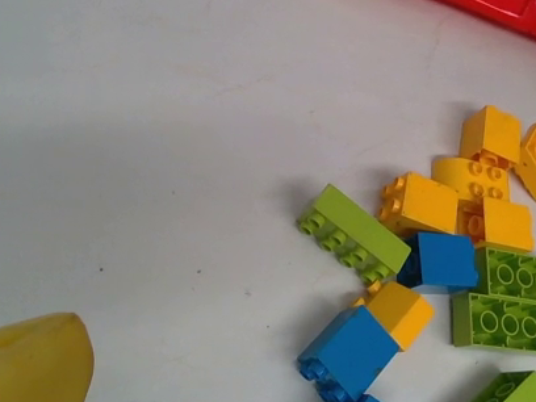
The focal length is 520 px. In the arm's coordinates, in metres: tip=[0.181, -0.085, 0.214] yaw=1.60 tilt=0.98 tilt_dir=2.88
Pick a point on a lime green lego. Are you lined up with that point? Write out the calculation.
Lime green lego: pixel (342, 226)
Going straight down, the gripper lands at: (189, 383)
Offset right in the image ~ 0.071 m
Offset up in the image ~ 0.082 m
Image right, in the arm's axes = (cos(yaw), sin(yaw)) = (cos(1.60), sin(1.60)) = (-0.029, 1.000)
Image up, in the arm's axes = (-sin(yaw), cos(yaw)) = (-1.000, -0.029)
Move = offset right * image right + offset up * image up = 0.071 * (-0.029, 1.000) + 0.082 * (-1.000, -0.029) = (-0.084, 0.069) m
Target = tip + move = (0.181, -0.085) + (-0.084, 0.069) = (0.097, -0.016) m
Length of the move = sqrt((-0.084)**2 + 0.069**2) = 0.109 m
Lined up (within 0.02 m)? 0.109 >= 0.02, so no
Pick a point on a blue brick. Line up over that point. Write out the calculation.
Blue brick: pixel (354, 350)
Going straight down, the gripper lands at: (189, 383)
Offset right in the image ~ 0.078 m
Offset up in the image ~ 0.016 m
Image right, in the arm's axes = (cos(yaw), sin(yaw)) = (cos(1.60), sin(1.60)) = (-0.029, 1.000)
Image up, in the arm's axes = (-sin(yaw), cos(yaw)) = (-1.000, -0.029)
Move = offset right * image right + offset up * image up = 0.078 * (-0.029, 1.000) + 0.016 * (-1.000, -0.029) = (-0.018, 0.078) m
Target = tip + move = (0.181, -0.085) + (-0.018, 0.078) = (0.163, -0.007) m
Length of the move = sqrt((-0.018)**2 + 0.078**2) = 0.080 m
Lined up to begin with (within 0.02 m)? 0.080 >= 0.02, so no
